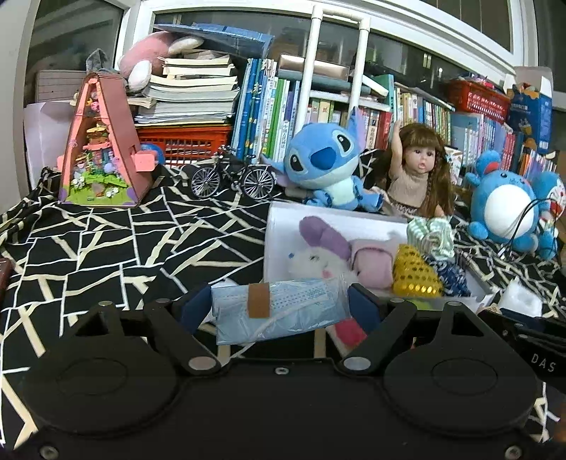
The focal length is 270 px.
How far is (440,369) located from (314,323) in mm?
88

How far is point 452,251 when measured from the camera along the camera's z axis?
32.7cm

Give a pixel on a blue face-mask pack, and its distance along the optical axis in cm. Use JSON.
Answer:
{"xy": [279, 311], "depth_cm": 13.2}

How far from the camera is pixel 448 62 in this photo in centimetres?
66.4

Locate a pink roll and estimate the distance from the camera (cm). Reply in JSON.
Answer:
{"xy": [375, 261], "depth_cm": 29.6}

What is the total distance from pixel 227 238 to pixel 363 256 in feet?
0.626

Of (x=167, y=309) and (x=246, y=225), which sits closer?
(x=167, y=309)

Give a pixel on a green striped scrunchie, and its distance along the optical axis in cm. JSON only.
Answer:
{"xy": [432, 235], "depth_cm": 33.8}

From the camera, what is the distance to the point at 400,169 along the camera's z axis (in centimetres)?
53.0

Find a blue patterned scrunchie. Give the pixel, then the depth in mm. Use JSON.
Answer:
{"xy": [449, 276], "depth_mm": 283}

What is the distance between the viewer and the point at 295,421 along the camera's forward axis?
40mm

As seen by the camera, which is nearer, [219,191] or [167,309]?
[167,309]

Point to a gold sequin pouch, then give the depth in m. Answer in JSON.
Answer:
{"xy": [416, 274], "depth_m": 0.286}

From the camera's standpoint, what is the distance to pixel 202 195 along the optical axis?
1.711ft

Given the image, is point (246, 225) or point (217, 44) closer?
point (246, 225)

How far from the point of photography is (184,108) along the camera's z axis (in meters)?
0.487

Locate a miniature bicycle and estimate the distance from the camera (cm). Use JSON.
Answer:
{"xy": [234, 176], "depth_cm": 54.1}

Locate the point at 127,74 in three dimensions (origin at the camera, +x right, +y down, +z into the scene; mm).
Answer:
(-342, -330, 445)

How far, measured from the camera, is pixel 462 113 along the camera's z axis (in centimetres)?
61.6

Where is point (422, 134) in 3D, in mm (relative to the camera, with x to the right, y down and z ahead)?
(296, -187, 473)

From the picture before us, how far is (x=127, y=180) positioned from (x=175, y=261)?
219 millimetres

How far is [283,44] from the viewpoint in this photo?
678mm

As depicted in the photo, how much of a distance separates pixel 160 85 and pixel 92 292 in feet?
1.436
